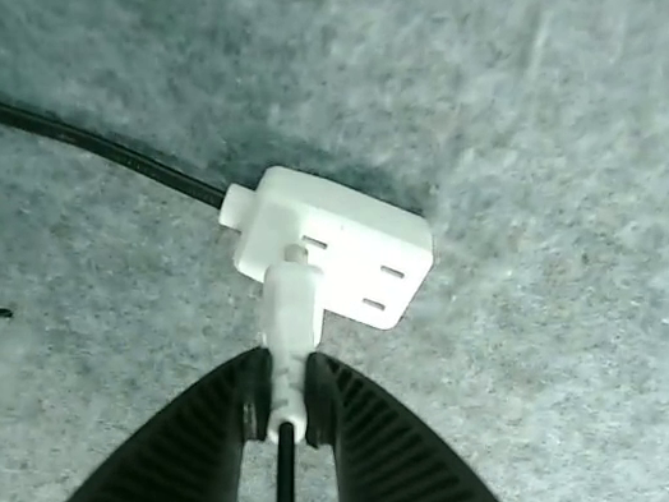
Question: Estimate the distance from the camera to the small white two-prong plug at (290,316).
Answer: 13.0 centimeters

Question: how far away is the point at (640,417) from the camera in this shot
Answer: 19.8 centimeters

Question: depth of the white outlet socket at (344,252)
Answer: 14.9 centimeters

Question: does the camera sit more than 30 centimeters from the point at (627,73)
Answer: No

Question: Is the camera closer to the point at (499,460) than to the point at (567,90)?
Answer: No

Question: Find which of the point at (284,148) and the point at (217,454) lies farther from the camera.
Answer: The point at (284,148)

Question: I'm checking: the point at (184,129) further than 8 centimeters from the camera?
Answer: Yes

